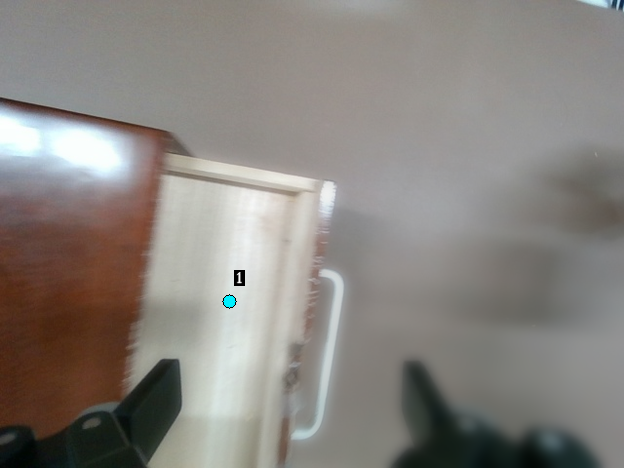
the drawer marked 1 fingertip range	20.8 cm
